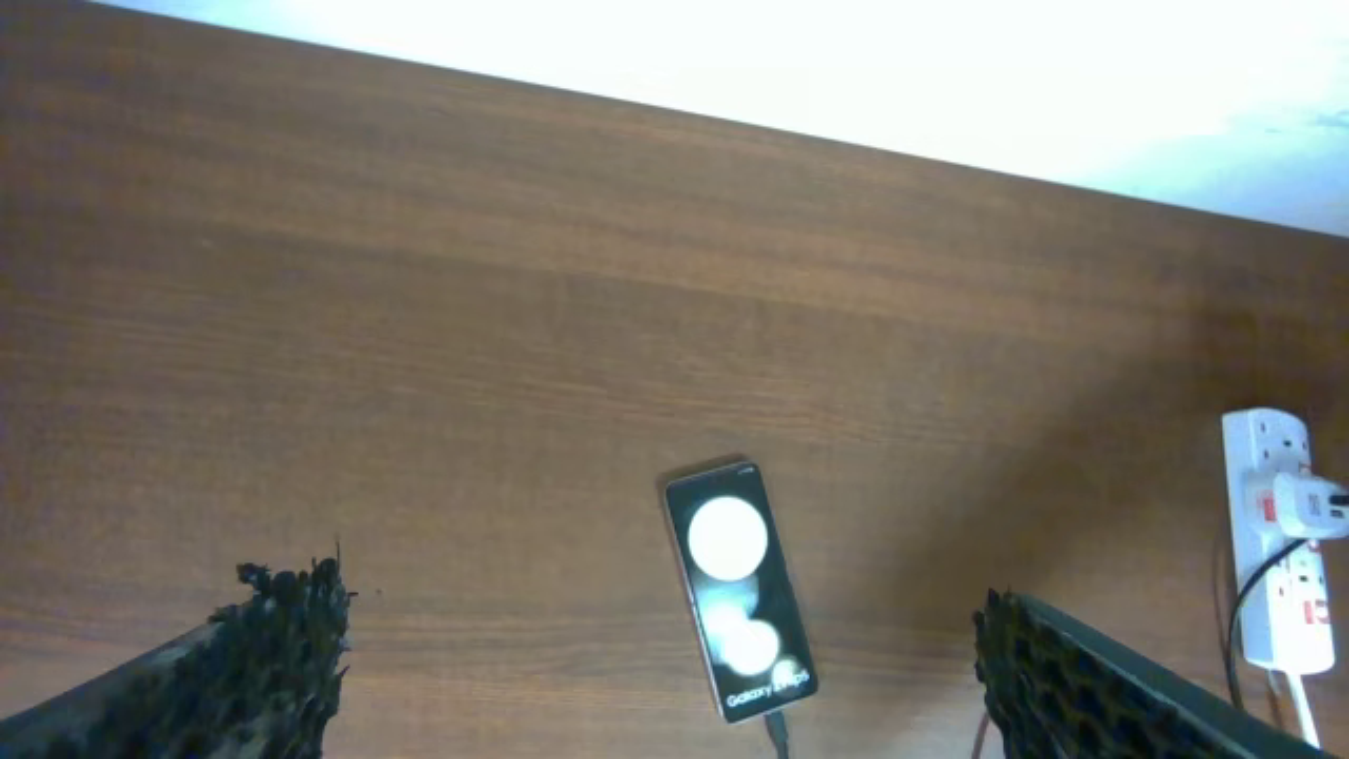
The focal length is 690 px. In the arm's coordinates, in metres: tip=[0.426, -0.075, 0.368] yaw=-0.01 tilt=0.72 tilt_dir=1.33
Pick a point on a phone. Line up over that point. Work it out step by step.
Phone: pixel (728, 547)
Spot straight below the gripper: (559, 564)
Offset right in the image ≈ 0.115 m
Offset up in the image ≈ 0.012 m
Image right, in the arm's axes = (cos(yaw), sin(yaw)) = (cos(-0.01), sin(-0.01)) = (1.000, -0.010)
Image up, in the arm's axes = (-sin(yaw), cos(yaw)) = (0.010, 1.000)
Move = offset right · image right + offset up · image up = 0.115 · (1.000, -0.010) + 0.012 · (0.010, 1.000) = (0.115, 0.011) m
Goal = tip + move = (0.426, -0.075) + (0.115, 0.011) = (0.541, -0.064) m
Length of the move = √(0.115² + 0.011²) = 0.116 m
Lined up already (within 0.02 m)? 0.116 ≥ 0.02, so no
